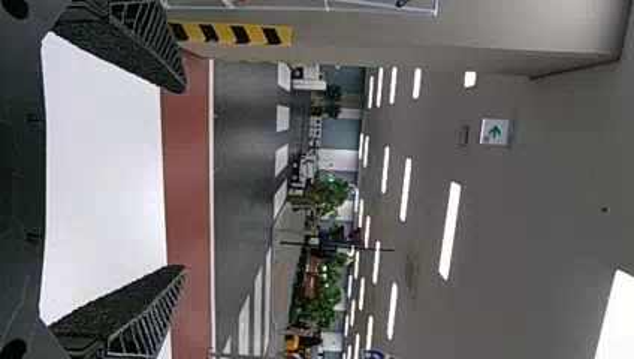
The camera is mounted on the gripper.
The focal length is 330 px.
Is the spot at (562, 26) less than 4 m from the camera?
Yes

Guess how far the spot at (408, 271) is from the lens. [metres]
About 5.92 m.

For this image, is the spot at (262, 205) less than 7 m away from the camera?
Yes

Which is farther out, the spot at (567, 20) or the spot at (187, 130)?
The spot at (187, 130).

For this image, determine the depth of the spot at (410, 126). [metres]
The spot at (410, 126) sits about 6.59 m away.

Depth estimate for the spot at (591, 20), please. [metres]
1.80 m or so.

